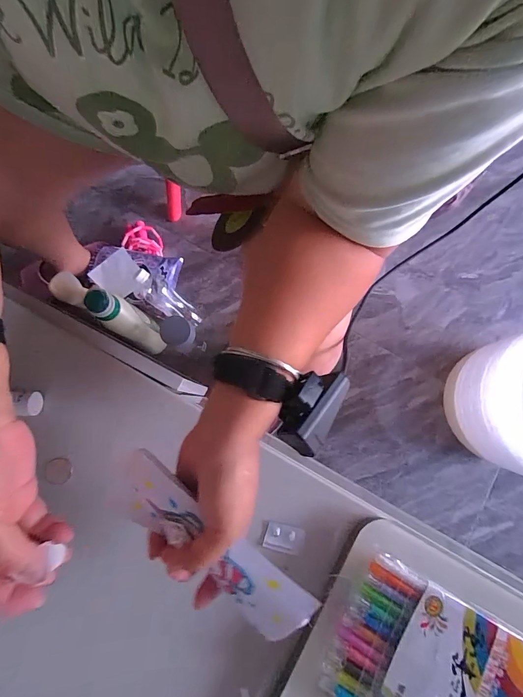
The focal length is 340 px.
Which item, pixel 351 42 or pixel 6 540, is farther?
pixel 6 540

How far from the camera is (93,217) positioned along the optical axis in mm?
766

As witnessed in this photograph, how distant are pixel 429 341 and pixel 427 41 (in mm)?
702

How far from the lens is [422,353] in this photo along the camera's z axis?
0.75 meters

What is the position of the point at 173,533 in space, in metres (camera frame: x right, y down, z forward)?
(-0.063, 0.133, 0.245)

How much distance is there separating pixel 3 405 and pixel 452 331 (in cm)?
81.5

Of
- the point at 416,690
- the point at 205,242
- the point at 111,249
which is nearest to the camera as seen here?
the point at 416,690

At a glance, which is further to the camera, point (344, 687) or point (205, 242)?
point (205, 242)

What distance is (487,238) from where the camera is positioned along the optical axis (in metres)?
0.80

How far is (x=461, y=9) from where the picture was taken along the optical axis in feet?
0.41

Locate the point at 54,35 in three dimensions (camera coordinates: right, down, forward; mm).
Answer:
(-117, -176, 192)

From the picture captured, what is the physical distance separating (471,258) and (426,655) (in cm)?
76.6

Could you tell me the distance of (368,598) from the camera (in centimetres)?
29.2

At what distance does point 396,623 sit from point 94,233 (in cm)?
84.7

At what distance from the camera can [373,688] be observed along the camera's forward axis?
27.2 cm

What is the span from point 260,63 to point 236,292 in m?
0.60

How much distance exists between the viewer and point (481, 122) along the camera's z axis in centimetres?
15.8

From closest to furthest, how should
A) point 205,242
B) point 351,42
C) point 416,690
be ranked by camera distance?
point 351,42, point 416,690, point 205,242

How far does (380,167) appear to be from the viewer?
0.638 ft

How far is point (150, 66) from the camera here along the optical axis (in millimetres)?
215

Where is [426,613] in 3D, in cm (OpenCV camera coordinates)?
(13.9, 22.2, 28.6)

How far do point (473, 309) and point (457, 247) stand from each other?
14.6 centimetres

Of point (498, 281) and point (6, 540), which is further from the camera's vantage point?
point (498, 281)
